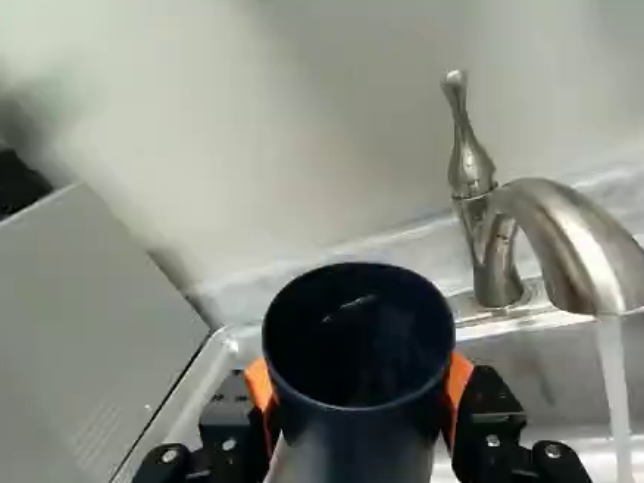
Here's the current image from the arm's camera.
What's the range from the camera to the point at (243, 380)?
about 13.8 centimeters
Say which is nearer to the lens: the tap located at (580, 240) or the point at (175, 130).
the tap located at (580, 240)
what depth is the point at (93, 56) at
about 51.2 centimeters
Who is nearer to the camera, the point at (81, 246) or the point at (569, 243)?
the point at (569, 243)
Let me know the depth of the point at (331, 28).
about 42.7 centimeters
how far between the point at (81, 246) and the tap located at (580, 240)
about 54.5 centimeters
